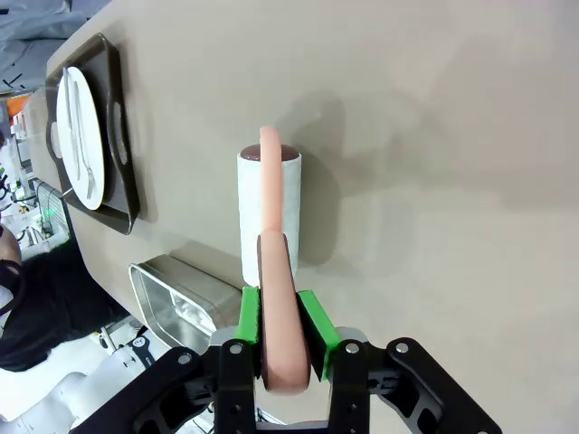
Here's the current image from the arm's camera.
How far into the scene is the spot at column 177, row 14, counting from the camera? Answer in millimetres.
approx. 262 millimetres
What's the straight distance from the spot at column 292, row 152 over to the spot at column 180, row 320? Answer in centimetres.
approx. 34.5 centimetres
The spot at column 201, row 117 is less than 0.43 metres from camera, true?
yes
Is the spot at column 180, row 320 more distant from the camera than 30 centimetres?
yes
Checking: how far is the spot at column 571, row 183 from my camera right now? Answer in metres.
approx. 0.133 metres
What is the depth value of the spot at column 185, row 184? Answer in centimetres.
approx. 34.7 centimetres
